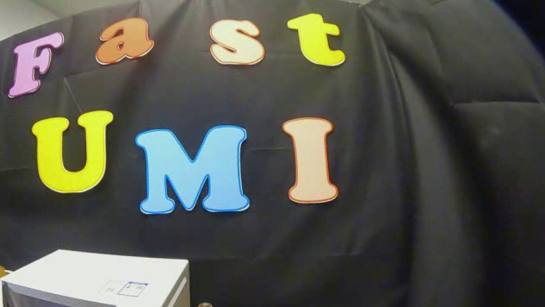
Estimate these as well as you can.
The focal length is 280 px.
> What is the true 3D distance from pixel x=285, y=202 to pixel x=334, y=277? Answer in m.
About 0.318 m.
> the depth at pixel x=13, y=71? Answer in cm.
About 74.9 cm.
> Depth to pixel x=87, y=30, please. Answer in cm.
About 84.5 cm.
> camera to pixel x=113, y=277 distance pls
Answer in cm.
About 44.7 cm.
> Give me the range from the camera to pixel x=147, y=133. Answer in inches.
About 31.8 in.
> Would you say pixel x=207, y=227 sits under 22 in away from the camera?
No.
